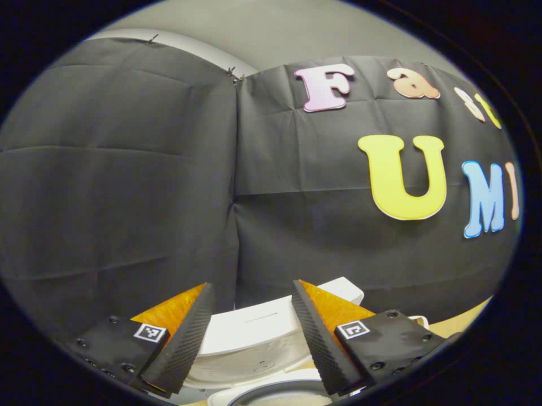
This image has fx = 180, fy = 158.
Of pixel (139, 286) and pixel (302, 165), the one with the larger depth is pixel (302, 165).
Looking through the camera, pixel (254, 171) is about 0.75 m away.
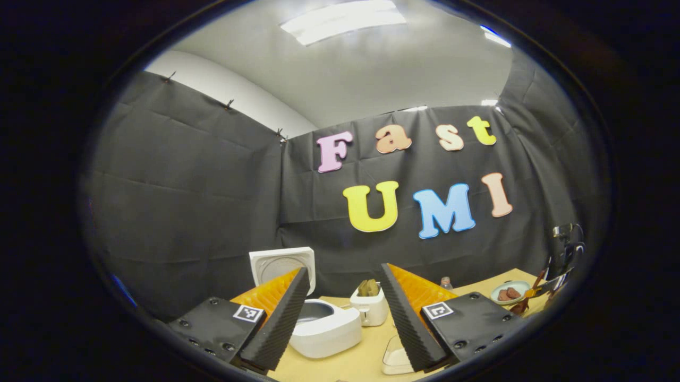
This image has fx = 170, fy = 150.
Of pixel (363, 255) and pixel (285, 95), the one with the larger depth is pixel (285, 95).
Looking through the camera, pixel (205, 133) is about 0.76 m away.
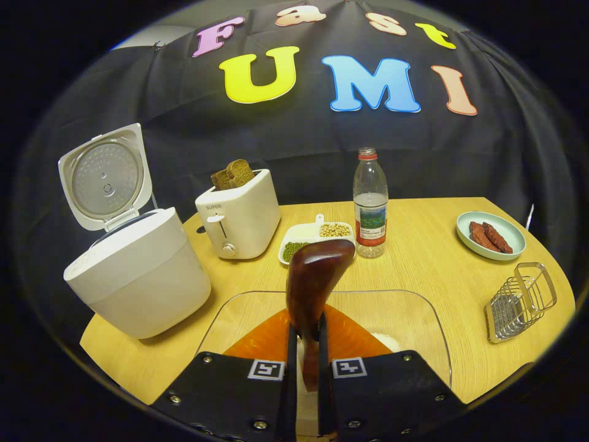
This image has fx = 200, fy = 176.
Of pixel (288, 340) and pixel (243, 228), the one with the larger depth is pixel (243, 228).
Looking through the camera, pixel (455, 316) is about 0.18 m away.
